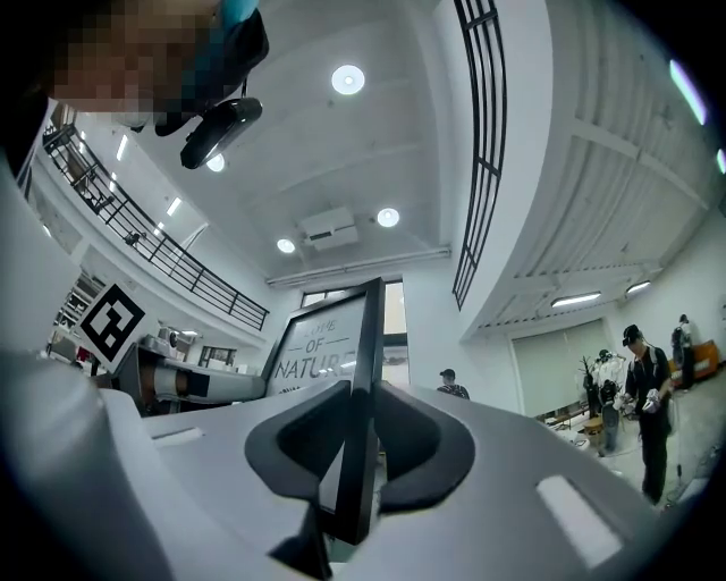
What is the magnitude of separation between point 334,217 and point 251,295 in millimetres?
3210

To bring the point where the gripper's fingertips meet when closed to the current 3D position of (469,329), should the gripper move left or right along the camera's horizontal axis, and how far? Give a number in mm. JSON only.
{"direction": "right", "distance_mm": 1923}

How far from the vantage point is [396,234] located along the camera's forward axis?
173.39 inches

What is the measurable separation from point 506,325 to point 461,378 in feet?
4.405

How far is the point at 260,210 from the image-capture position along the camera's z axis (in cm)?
383.5

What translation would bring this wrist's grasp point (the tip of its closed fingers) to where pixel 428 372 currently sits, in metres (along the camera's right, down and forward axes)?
(1.423, 1.628, 3.177)

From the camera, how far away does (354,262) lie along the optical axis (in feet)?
16.353

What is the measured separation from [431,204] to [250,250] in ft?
17.435

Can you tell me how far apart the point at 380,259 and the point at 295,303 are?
9.488ft

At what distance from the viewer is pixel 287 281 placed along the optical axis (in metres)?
5.323

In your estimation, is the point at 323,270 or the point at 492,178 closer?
the point at 492,178

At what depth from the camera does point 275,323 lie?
452.4cm

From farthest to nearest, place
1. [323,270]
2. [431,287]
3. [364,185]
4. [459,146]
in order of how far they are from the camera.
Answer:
[323,270] > [431,287] > [364,185] > [459,146]

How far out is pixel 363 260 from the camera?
16.626 feet

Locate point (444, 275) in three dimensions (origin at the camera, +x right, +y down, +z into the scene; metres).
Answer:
(2.157, -0.460, 4.176)

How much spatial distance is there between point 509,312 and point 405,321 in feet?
7.737

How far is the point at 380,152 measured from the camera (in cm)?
289.4

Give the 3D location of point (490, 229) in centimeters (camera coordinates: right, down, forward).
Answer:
(160.6, -78.3, 175.6)

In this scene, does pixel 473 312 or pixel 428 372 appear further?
pixel 428 372

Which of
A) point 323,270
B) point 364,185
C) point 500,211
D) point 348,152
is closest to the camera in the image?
point 500,211

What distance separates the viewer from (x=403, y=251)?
15.668ft

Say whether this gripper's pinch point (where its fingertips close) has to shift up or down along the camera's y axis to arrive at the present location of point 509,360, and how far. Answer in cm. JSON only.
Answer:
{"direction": "down", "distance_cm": 115.5}

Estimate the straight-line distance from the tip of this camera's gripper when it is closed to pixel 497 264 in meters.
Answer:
2.265

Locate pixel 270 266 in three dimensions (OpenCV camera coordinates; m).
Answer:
(-3.011, -0.895, 5.297)

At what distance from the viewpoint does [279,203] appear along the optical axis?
3.738 meters

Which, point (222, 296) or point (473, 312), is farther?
point (222, 296)

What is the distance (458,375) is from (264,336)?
4.631m
